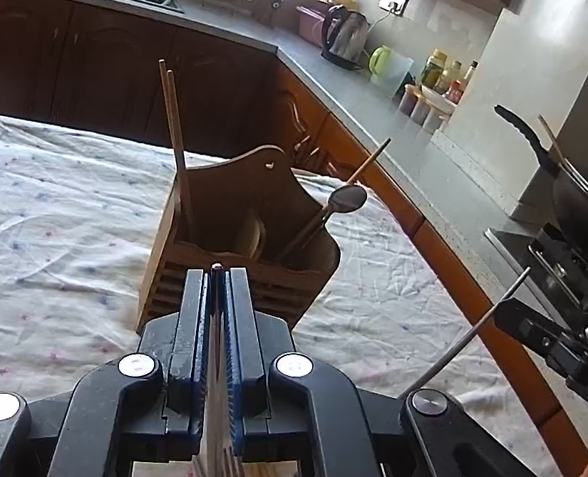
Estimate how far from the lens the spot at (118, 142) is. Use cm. 60.5
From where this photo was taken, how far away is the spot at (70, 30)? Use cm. 114.6
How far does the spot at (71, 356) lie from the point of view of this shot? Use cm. 32.7
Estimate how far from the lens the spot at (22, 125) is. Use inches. 20.7
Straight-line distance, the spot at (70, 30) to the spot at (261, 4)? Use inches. 33.7
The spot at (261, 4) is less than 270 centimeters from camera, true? Yes
